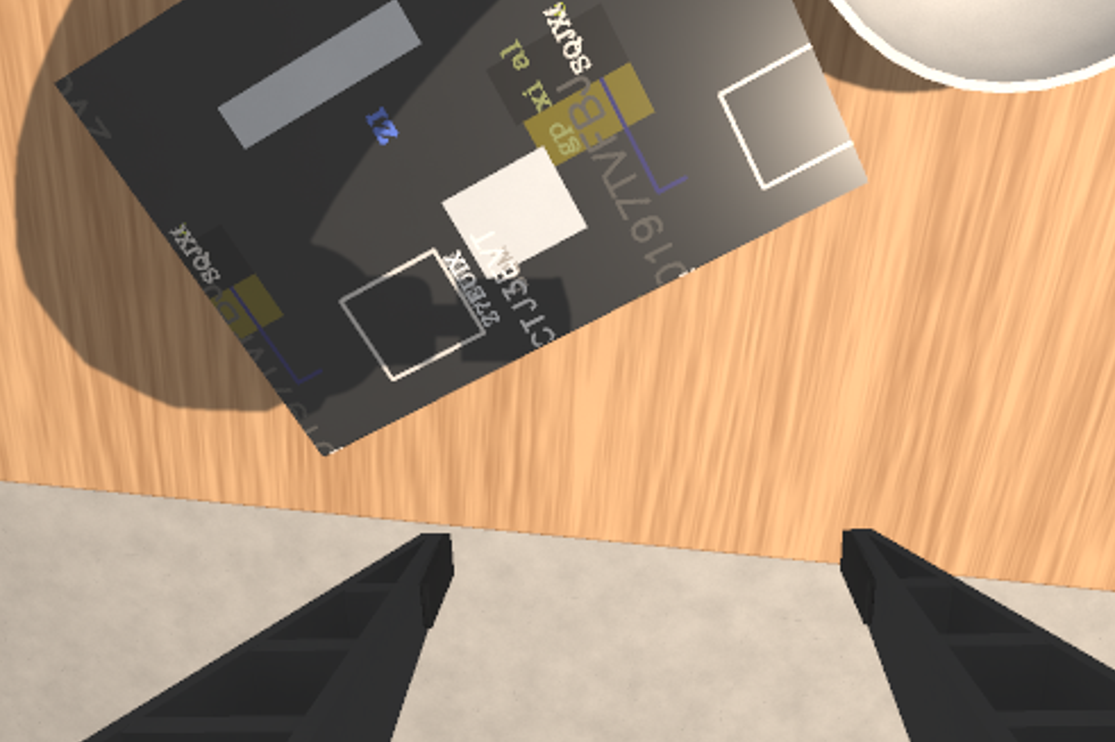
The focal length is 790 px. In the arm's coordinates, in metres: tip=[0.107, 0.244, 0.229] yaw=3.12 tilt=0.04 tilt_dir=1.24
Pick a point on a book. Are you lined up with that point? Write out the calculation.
Book: pixel (473, 110)
Going straight down, the gripper lands at: (648, 284)
Offset right in the picture ≈ -0.056 m
Offset up in the picture ≈ 0.066 m
Picture right, in the arm's axes = (cos(yaw), sin(yaw)) = (cos(3.12), sin(3.12)) = (-1.000, 0.022)
Picture up, in the arm's axes = (-sin(yaw), cos(yaw)) = (-0.022, -1.000)
Move = offset right × picture right + offset up × picture up = -0.056 × (-1.000, 0.022) + 0.066 × (-0.022, -1.000) = (0.055, -0.067) m
Target = tip + move = (0.107, 0.244) + (0.055, -0.067) = (0.162, 0.177) m
Distance to move = √(0.055² + (-0.067)²) = 0.087 m
Lined up (within 0.02 m)? 0.087 ≥ 0.02, so no
